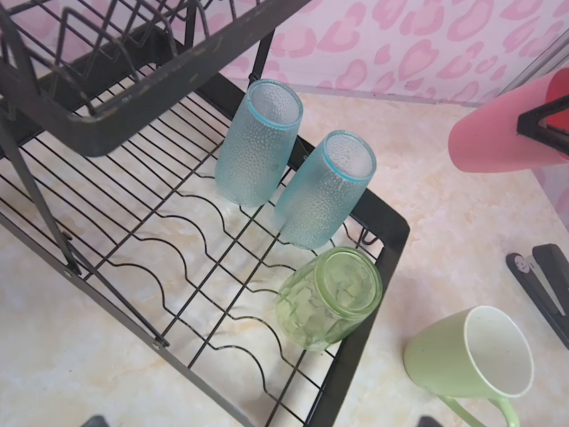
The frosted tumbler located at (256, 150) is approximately 0.066 metres in width.
